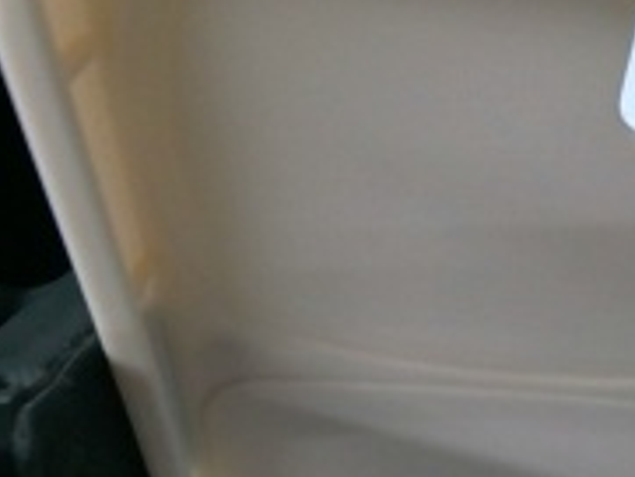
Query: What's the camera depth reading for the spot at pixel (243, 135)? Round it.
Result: 7cm
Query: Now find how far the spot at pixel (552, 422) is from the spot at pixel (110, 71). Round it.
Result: 5cm
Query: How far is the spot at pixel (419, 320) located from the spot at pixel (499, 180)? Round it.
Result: 2cm
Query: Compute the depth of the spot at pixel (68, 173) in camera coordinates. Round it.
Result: 6cm
